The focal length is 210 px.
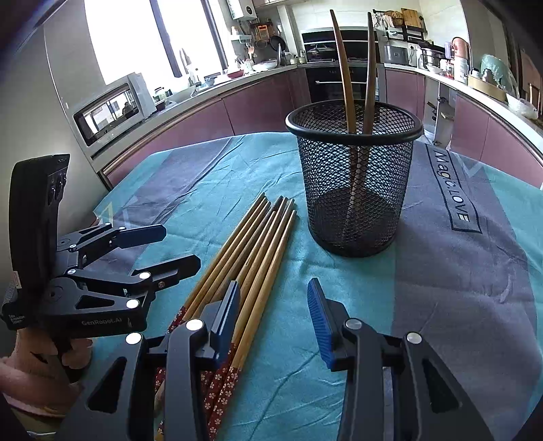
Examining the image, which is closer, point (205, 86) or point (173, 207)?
point (173, 207)

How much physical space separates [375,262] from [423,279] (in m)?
0.041

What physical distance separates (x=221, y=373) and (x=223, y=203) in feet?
0.590

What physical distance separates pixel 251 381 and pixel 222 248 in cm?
11.4

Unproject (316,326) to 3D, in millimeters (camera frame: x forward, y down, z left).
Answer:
(94, 45, -21)

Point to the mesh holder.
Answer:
(355, 179)

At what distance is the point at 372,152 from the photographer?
0.297ft

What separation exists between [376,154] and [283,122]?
1832 millimetres

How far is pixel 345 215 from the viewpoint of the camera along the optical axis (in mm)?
129

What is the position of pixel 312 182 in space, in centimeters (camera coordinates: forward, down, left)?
(13.1, -3.4, -2.6)

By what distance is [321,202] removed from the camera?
13.5 centimetres

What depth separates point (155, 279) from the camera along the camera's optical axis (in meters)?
0.120

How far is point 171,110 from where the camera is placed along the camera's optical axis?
0.650 metres

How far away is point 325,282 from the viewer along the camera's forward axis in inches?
5.62

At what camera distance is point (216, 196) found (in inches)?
9.80

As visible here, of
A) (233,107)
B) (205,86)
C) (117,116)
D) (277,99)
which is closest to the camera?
(117,116)

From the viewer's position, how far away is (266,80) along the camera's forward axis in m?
1.245

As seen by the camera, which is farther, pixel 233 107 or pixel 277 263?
pixel 233 107
